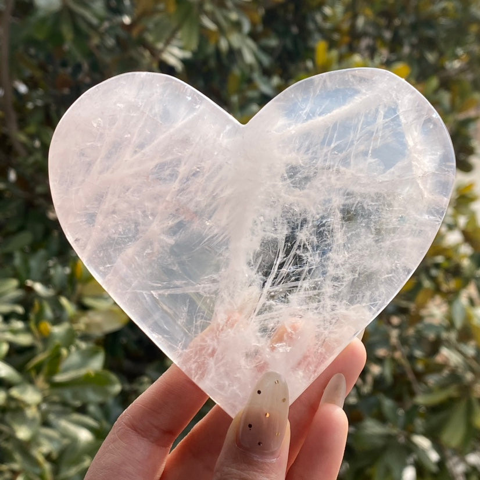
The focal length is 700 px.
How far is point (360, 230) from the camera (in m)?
0.577
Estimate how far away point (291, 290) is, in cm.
57.1
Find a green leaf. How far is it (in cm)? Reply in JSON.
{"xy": [88, 387], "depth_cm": 69.8}
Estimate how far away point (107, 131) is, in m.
0.572
